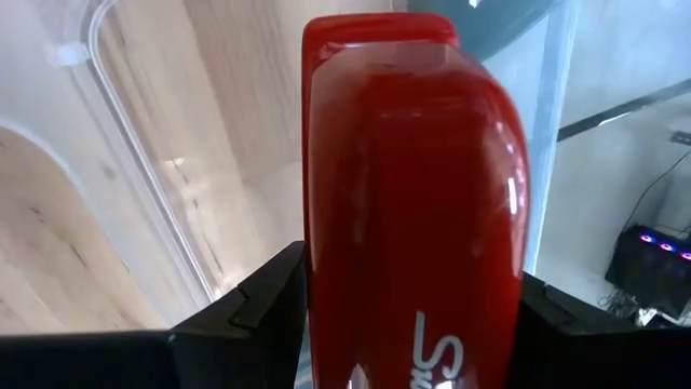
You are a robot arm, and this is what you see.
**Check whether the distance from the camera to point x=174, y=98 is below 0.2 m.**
Yes.

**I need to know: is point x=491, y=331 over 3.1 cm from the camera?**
Yes.

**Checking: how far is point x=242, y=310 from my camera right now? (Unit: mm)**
65 mm.

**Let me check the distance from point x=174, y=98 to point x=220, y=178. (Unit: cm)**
3.8 cm.

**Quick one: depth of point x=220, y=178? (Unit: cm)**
15.6 cm.

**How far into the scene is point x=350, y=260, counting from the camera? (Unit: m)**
0.062 m.

